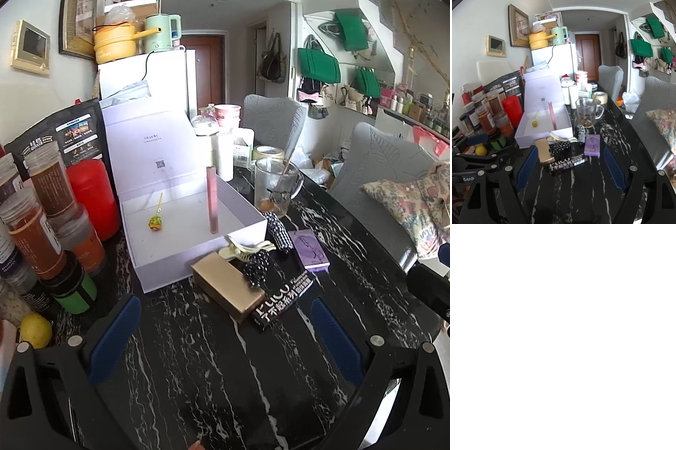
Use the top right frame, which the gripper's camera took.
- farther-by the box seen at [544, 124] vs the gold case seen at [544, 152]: 20 cm
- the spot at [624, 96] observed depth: 181 cm
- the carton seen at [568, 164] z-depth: 28 cm
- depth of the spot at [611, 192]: 19 cm
